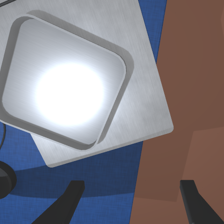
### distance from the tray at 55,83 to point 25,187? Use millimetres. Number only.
257

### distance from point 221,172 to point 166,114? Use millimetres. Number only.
961

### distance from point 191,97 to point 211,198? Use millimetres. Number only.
673

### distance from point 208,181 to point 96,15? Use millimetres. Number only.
1149

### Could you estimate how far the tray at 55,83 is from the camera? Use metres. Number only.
0.395

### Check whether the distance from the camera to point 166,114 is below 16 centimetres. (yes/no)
no

